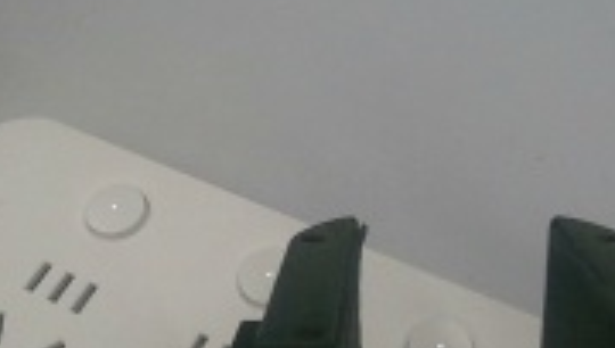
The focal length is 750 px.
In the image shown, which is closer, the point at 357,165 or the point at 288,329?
the point at 288,329

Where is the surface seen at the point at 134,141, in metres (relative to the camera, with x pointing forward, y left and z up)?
(0.239, 0.053, 0.010)

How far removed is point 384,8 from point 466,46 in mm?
33

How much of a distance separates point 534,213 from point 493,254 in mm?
19

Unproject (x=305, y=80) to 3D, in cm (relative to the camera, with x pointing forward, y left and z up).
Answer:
(24.9, 0.0, 3.1)

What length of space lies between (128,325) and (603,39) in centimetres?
18.4

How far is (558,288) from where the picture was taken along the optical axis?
100 millimetres

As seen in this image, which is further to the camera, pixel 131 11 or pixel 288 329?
pixel 131 11

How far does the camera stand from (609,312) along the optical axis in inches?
3.18

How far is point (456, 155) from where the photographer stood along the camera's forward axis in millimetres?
229

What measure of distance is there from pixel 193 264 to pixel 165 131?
0.075m

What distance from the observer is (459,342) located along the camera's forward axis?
0.159m

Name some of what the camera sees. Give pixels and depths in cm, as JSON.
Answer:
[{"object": "power strip", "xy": [73, 319], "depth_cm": 17.0}]

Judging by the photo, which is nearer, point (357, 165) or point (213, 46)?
point (357, 165)

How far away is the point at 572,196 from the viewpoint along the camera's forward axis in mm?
218

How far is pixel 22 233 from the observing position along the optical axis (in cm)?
18.4

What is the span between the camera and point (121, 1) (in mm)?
275

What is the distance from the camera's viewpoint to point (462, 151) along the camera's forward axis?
0.752ft
